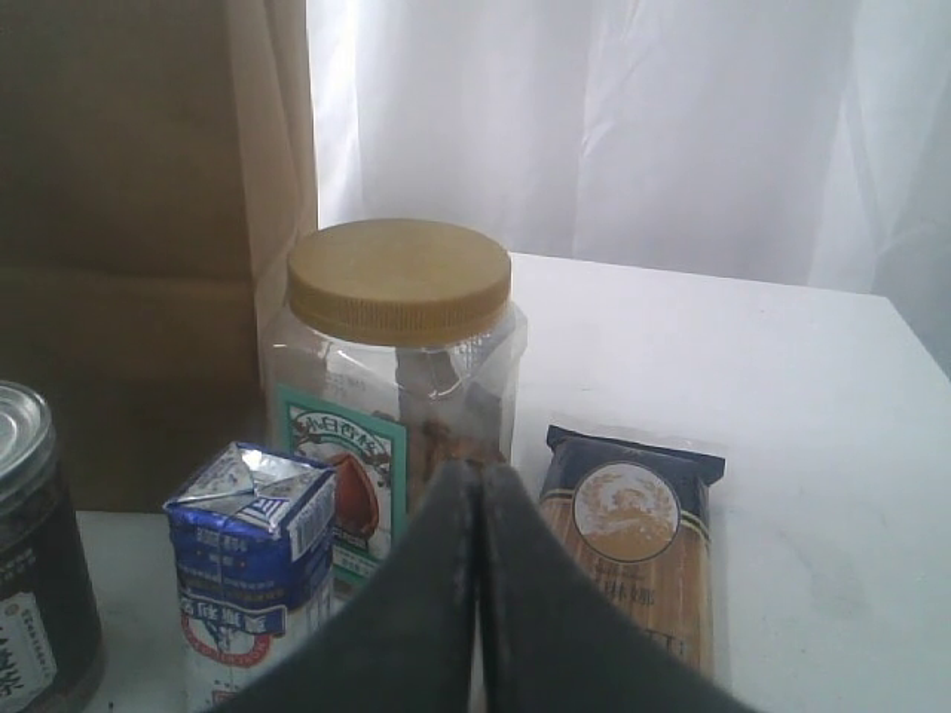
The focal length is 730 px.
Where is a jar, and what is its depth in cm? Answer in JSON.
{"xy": [394, 345], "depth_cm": 27.5}
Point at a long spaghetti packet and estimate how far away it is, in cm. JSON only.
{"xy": [621, 501], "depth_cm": 37.5}
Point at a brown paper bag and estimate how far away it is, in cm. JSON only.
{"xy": [159, 193], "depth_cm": 30.0}
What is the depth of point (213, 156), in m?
0.296
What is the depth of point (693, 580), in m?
0.337
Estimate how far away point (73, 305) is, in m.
0.319
